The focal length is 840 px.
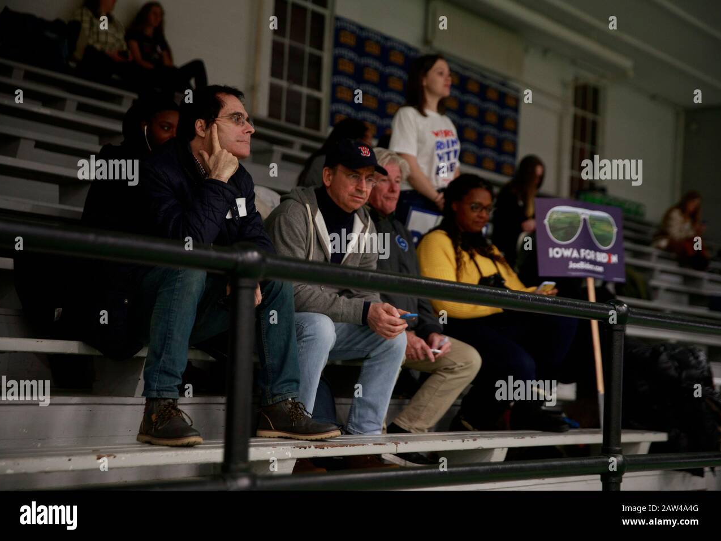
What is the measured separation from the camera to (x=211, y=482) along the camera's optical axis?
139 centimetres

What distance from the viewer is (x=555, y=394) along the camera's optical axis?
390 cm

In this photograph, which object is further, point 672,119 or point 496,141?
point 672,119

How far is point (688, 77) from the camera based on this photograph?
39.7 feet

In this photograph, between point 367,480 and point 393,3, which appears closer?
point 367,480

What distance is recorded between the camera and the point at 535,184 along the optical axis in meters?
4.96

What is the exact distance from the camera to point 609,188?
1205 centimetres

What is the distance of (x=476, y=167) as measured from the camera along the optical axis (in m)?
9.89

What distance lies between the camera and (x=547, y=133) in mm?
11153

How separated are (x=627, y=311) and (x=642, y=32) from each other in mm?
9535

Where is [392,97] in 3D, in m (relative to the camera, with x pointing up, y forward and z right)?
(1.85, 9.01, 0.35)

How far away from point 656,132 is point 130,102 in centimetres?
957

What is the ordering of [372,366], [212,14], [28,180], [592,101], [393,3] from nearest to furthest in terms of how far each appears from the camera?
1. [372,366]
2. [28,180]
3. [212,14]
4. [393,3]
5. [592,101]

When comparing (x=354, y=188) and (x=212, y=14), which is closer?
(x=354, y=188)

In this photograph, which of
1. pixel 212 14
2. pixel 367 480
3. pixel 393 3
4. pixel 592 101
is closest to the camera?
pixel 367 480

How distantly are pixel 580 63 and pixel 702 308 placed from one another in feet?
14.4

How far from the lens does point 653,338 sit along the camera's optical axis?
602 centimetres

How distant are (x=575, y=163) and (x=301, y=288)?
9619mm

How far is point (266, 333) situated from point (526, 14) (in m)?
8.29

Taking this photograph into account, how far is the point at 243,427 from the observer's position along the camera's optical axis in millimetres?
1444

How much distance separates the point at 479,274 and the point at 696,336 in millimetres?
3468

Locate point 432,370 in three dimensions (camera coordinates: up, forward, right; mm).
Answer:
(-393, 3290, 281)

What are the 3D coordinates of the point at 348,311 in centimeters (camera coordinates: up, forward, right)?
(-14, 283, -4)
